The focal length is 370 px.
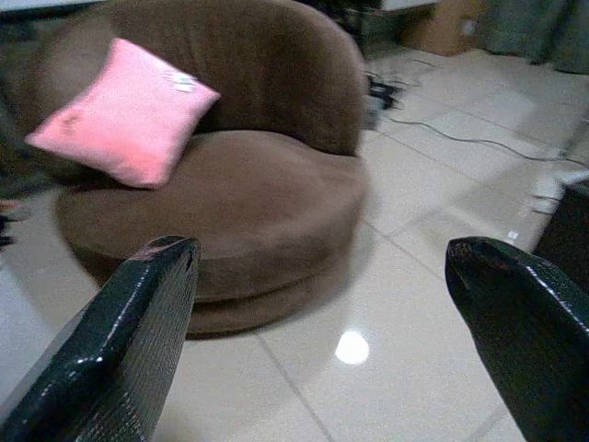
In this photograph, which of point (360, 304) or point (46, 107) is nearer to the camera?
point (46, 107)

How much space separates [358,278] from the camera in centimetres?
107.5

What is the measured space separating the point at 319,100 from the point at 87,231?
1.952 ft

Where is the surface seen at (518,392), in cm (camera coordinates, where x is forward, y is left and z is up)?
(7.8, -4.7, -3.6)

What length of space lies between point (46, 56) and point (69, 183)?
0.984 ft

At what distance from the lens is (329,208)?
2.654 feet

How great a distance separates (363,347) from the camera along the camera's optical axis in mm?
903

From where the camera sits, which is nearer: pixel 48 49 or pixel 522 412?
pixel 522 412

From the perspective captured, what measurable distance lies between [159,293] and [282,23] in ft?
3.381

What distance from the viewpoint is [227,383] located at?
84.8 centimetres

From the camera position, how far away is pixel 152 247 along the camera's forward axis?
0.294 ft

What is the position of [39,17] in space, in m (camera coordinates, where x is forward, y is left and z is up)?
(0.999, 0.680, 0.542)

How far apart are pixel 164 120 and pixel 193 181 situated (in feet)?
0.520

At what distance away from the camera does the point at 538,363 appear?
71 mm

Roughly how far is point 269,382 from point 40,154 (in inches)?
28.60

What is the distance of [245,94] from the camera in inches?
40.51

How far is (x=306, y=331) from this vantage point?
0.943 meters

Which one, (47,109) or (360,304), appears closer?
(47,109)

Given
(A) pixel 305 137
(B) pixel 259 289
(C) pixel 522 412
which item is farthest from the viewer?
(A) pixel 305 137

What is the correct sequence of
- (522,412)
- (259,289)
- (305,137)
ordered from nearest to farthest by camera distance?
(522,412), (259,289), (305,137)

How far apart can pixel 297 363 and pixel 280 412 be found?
117 mm

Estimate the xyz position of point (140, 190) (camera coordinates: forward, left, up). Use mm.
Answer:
(824, 339, 65)

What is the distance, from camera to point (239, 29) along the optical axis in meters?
0.987
